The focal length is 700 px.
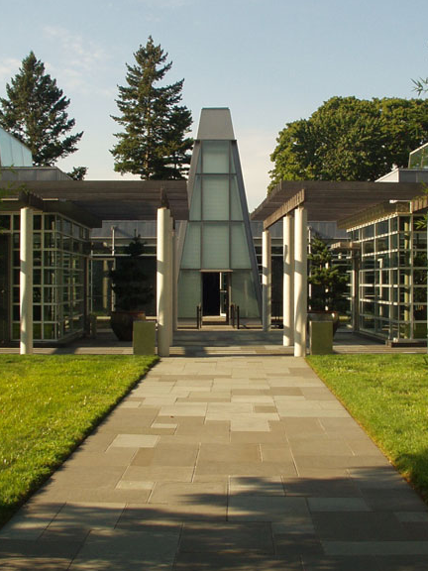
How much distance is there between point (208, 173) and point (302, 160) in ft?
66.9

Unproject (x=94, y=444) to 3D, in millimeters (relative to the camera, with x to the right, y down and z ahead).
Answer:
(-1254, 1671, 7360)

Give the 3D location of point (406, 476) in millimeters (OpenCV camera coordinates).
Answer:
(1717, 1699, 6200)

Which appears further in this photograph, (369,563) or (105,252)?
(105,252)

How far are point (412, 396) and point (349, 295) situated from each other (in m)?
15.4

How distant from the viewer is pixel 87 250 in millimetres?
22204

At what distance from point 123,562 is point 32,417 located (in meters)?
4.62

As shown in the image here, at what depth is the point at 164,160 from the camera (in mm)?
53814

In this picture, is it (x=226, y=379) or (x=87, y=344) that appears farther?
(x=87, y=344)

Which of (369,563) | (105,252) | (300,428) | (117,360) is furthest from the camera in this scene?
(105,252)

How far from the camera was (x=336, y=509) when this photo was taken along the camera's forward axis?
5338 mm

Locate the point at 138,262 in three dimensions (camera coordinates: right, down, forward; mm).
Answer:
(-3276, -1004, 30414)

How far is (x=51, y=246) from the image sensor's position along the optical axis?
1849 centimetres

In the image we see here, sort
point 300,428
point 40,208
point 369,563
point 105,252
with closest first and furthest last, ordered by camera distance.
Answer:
point 369,563
point 300,428
point 40,208
point 105,252

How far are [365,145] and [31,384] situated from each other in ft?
126

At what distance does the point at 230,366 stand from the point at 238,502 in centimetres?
866

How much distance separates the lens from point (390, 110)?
48.7 metres

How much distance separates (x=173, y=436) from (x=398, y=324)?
36.8 feet

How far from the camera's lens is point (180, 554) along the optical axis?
4.41 m

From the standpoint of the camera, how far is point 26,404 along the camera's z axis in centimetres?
946

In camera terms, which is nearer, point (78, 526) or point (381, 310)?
point (78, 526)

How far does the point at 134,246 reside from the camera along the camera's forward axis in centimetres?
2059

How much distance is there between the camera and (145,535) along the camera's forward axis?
474 centimetres
